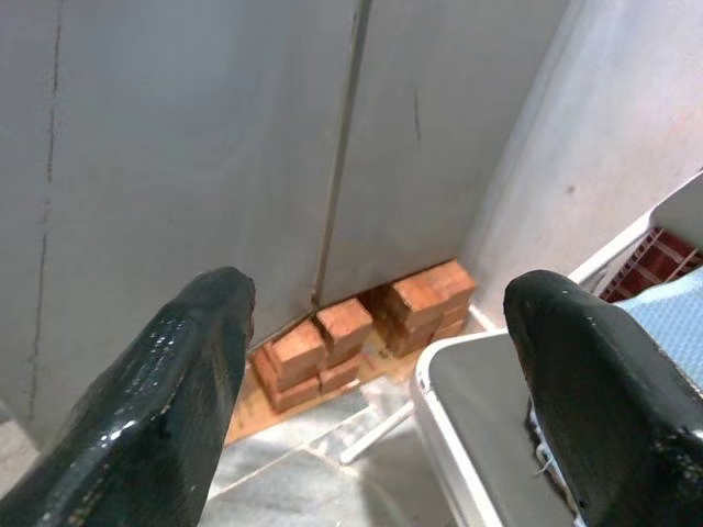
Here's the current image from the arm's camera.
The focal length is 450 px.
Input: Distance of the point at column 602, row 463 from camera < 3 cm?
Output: nope
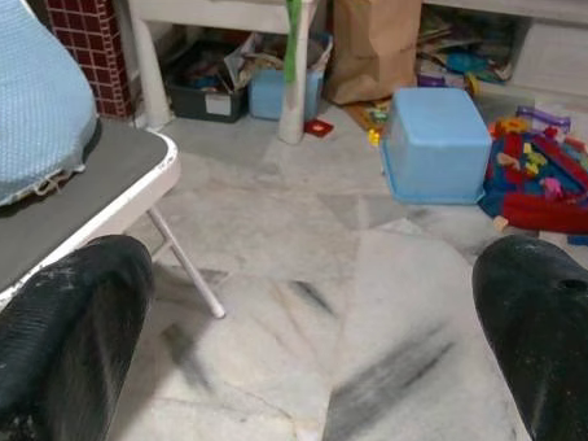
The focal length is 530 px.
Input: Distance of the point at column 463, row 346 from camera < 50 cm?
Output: nope
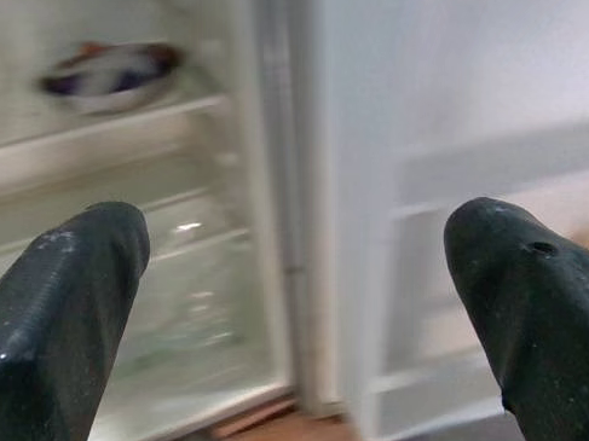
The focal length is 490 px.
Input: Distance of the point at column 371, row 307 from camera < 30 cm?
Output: nope
